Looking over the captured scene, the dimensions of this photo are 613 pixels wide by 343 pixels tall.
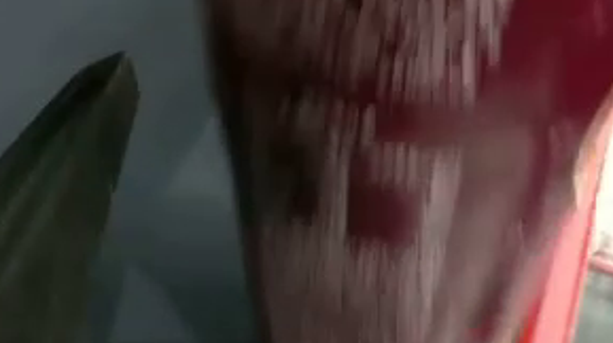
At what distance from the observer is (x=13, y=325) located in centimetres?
8.3

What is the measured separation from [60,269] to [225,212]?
7.16 inches

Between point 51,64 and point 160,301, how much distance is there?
5.40 inches

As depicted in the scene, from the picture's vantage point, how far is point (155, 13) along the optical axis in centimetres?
35.4

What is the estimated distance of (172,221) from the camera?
280mm

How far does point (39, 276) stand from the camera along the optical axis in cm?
9.0

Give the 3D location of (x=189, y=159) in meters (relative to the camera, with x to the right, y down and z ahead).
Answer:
(-0.048, -0.005, 0.295)

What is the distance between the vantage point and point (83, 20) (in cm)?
35.3

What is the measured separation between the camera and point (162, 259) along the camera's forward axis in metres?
0.272

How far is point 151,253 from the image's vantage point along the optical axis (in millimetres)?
274

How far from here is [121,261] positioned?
0.896 ft

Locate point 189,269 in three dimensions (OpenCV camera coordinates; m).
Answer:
(-0.043, 0.036, 0.268)

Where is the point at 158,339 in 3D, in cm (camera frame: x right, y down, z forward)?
(-5.2, 5.9, 25.5)

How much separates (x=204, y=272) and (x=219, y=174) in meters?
0.042

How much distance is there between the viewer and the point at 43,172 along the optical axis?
96mm
